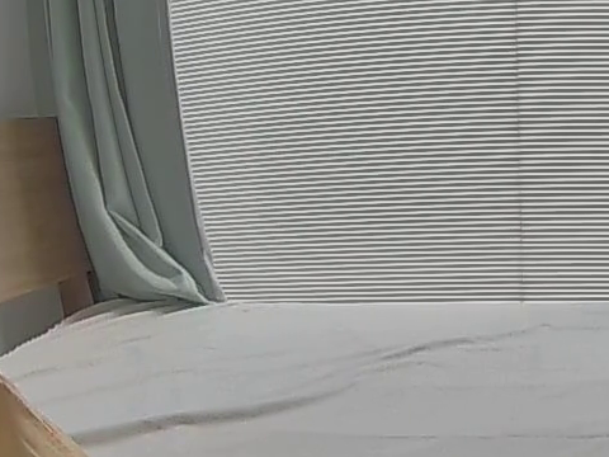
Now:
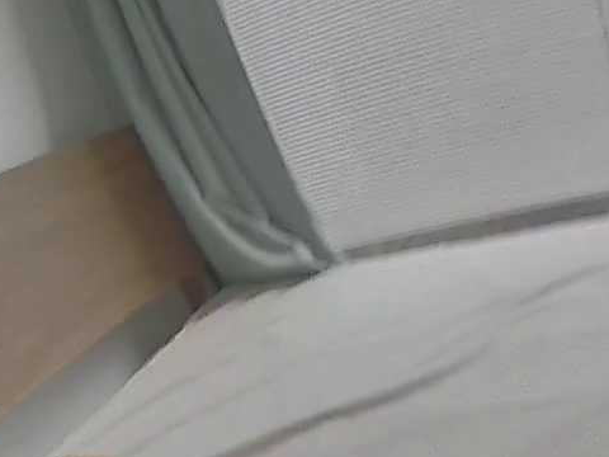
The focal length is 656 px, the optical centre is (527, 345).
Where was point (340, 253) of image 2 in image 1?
[224, 291]
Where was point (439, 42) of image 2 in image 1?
[361, 113]
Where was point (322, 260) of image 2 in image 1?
[205, 294]
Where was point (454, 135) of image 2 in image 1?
[356, 201]
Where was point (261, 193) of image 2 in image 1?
[162, 217]
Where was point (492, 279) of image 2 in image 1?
[364, 336]
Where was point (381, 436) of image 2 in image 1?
[231, 442]
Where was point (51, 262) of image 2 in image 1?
out of view
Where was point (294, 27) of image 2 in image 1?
[232, 67]
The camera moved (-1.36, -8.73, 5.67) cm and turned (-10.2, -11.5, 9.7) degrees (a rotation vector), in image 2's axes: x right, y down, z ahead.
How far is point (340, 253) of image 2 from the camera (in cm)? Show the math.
Match in image 1: (224, 291)
Lens distortion: too large to triangulate
Estimated depth ≈ 157.1 cm
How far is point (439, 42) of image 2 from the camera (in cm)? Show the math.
Match in image 1: (361, 113)
Lens distortion: too large to triangulate
Estimated depth ≈ 134.1 cm
